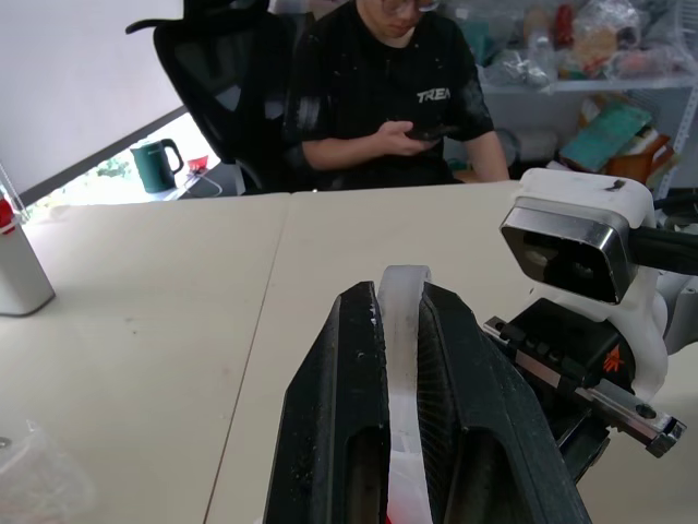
Of the surface at <369, 30> and the surface at <202, 374>, which has the smaller depth?

the surface at <202, 374>

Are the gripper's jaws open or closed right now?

The jaws are closed around a whitish, translucent strip.

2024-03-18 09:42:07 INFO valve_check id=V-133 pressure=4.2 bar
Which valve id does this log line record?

V-133

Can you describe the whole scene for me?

A black gripper is held over a pale table, with a white and black device that has a silver-framed front to its right. Across the table, someone in a black T-shirt is looking down at a phone. Behind them are a black mesh chair and shelves cluttered with plastic bags and other items.

Which is the more distant of the surface at <464, 353> and the spot near <402, 360>?

the spot near <402, 360>

What's the depth to the surface at <22, 174>, in centimeters?

89.3 centimeters

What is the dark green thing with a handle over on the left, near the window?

It looks like a dark green mug or pitcher with a black handle.

